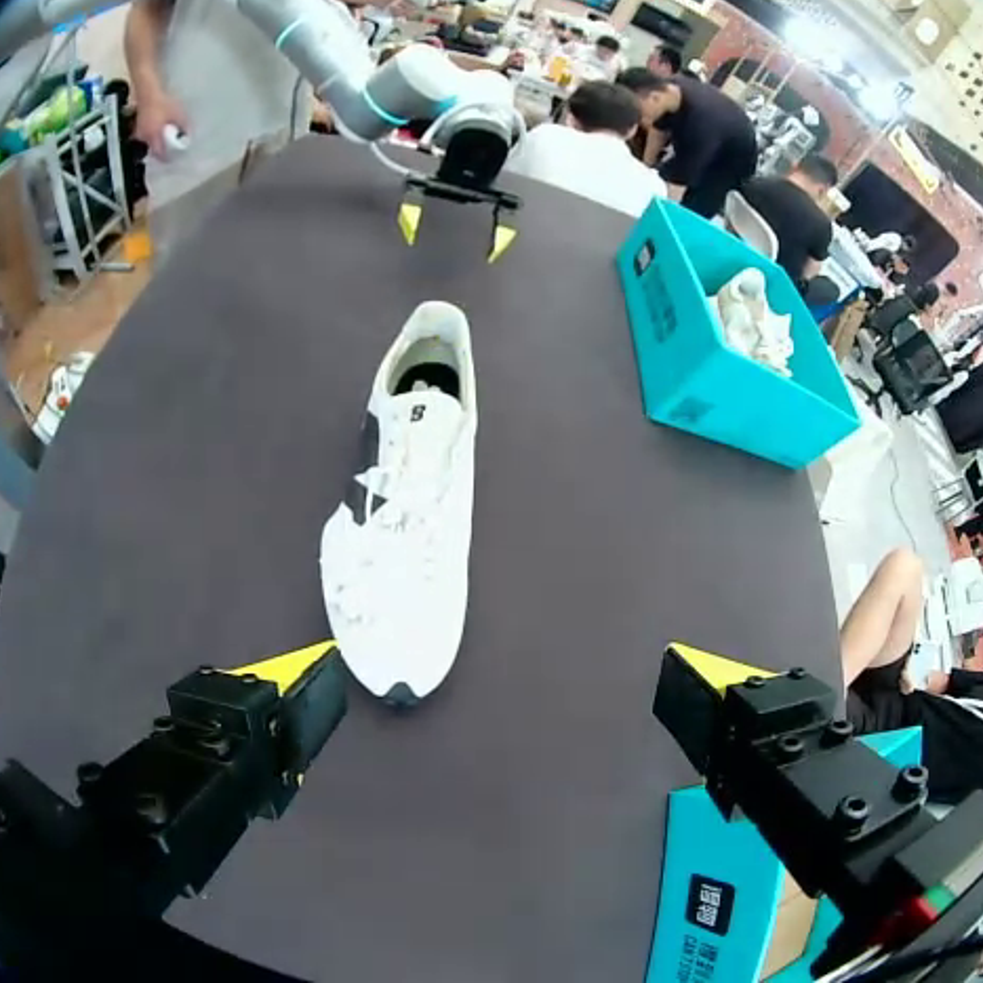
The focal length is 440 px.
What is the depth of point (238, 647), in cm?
27.3
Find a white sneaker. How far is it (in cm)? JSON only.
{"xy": [403, 499], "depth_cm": 28.6}
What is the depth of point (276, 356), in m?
0.39
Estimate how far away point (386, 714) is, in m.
0.29
